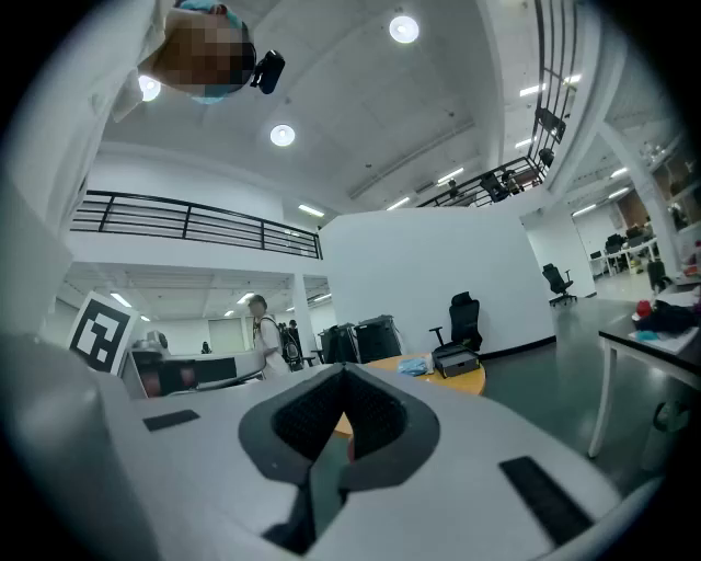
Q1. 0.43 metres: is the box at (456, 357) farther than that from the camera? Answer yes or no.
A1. yes

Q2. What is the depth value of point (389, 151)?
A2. 4.45 metres

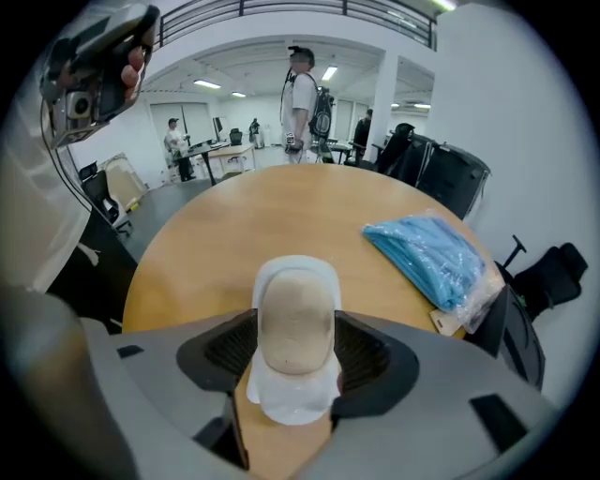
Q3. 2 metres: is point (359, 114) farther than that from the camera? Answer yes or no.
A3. yes

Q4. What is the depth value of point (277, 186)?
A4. 0.41 metres

